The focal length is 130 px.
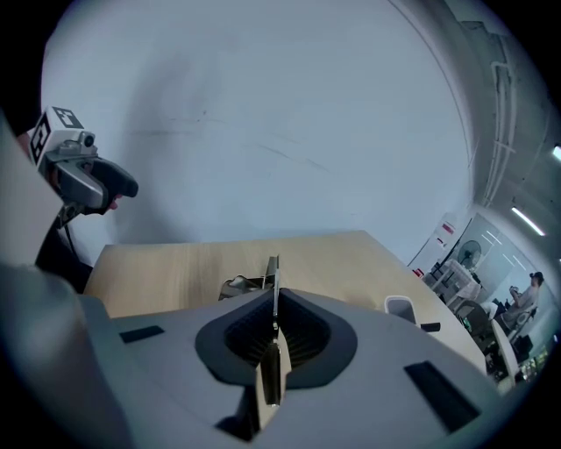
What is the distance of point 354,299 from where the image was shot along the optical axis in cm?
26.9

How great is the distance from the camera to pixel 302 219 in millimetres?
604

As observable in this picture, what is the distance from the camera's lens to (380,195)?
641 millimetres

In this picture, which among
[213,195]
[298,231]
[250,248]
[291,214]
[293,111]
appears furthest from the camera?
[298,231]

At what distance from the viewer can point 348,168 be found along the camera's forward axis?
0.514 m

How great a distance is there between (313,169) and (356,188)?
0.855 ft

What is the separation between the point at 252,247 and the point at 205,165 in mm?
322

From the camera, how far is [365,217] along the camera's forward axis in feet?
2.307

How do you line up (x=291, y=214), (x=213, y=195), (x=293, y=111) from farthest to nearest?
(x=291, y=214) > (x=213, y=195) > (x=293, y=111)

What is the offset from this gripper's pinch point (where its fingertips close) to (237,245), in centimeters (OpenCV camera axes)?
(-9.7, 0.1, 21.2)

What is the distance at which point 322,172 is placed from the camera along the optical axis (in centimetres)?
50.1

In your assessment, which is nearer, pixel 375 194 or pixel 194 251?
pixel 194 251

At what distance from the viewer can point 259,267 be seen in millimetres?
280

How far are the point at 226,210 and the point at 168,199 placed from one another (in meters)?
0.236

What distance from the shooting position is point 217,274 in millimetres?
233

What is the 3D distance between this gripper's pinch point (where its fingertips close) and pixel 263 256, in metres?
0.212

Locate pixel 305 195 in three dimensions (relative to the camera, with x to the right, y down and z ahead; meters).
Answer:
(0.110, -0.114, 0.542)

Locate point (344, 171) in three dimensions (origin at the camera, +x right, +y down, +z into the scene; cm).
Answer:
(28.0, -22.3, 51.7)

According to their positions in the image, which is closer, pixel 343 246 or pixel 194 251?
pixel 194 251

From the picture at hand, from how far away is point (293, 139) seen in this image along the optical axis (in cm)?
41.4

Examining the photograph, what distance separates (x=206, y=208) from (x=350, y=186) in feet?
2.069

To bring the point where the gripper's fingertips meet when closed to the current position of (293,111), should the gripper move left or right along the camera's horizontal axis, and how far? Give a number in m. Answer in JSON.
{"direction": "right", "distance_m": 0.053}

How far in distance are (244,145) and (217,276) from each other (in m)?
0.394

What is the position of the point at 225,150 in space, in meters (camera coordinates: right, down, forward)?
(-0.175, -0.239, 0.386)

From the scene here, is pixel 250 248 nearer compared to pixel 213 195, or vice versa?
pixel 250 248

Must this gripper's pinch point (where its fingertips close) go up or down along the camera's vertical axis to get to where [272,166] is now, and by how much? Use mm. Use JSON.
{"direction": "up", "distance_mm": 256}

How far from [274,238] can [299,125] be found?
0.388 metres
